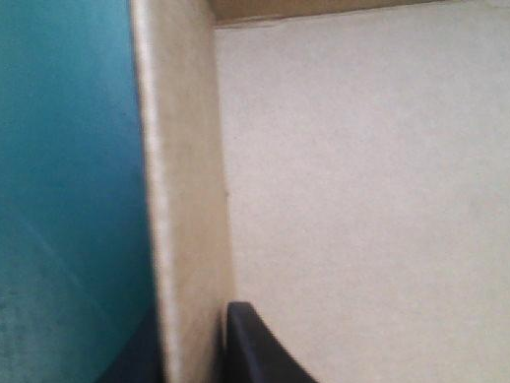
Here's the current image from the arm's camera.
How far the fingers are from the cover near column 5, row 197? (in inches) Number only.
4.4
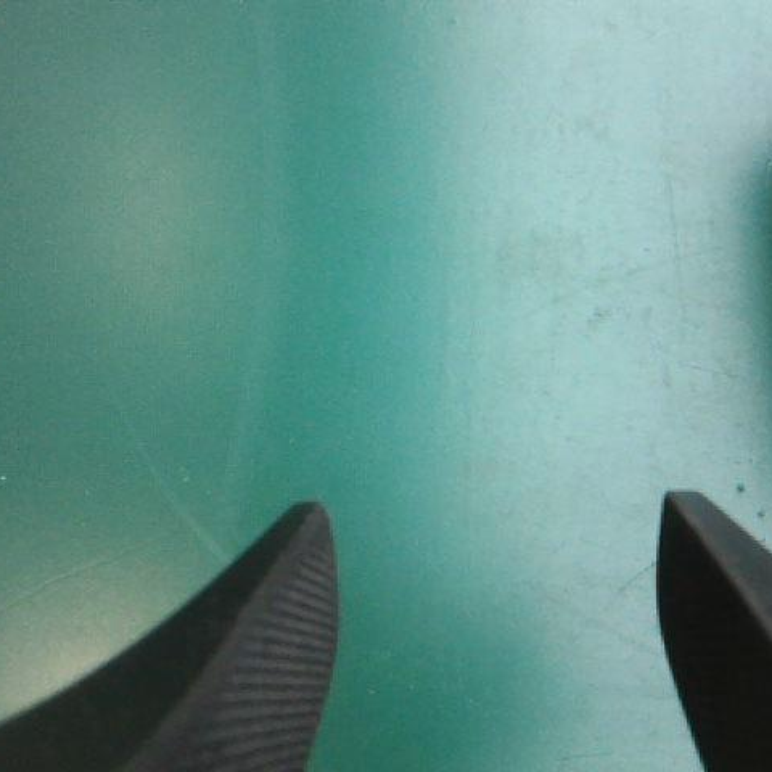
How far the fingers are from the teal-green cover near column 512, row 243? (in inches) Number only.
7.9
